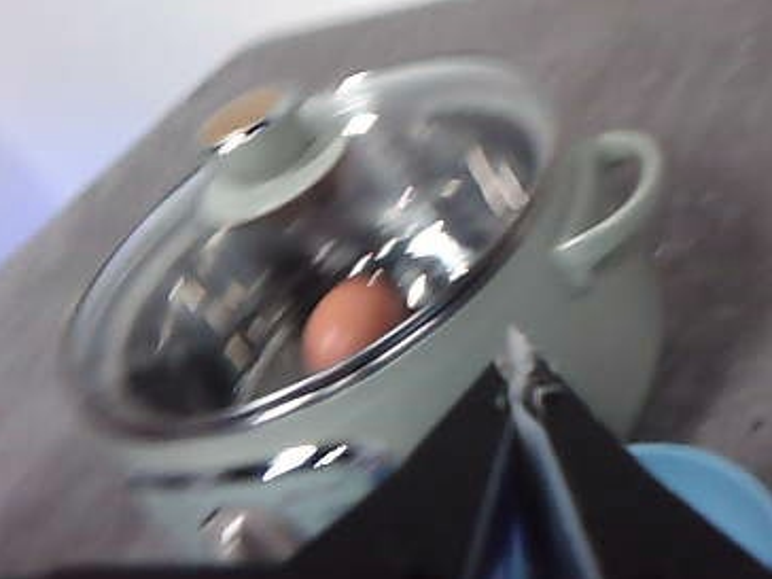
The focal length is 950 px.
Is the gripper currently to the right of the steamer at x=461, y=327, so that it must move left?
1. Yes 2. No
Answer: 1.
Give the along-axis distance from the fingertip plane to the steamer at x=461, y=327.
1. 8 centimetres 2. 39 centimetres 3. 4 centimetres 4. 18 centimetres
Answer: 4.
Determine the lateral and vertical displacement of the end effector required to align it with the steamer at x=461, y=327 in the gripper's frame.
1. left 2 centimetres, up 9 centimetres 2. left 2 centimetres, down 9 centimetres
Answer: 2.
